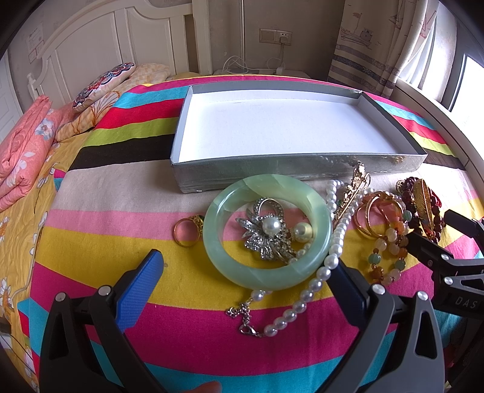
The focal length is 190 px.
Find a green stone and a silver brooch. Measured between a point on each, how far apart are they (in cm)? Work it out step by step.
Green stone: pixel (374, 258), depth ≈ 10.1 cm
Silver brooch: pixel (268, 232), depth ≈ 11.7 cm
Gap in the image plane ≈ 7.8 cm
Depth gap = 11.7 − 10.1 = 1.6 cm
Distance = √(gap in the image plane² + depth gap²) = √(7.8² + 1.6²) = 8.0 cm
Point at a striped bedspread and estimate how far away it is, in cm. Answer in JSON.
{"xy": [118, 205], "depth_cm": 13.9}
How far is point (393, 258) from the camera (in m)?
0.10
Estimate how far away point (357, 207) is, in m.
0.12
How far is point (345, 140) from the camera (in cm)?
18.9
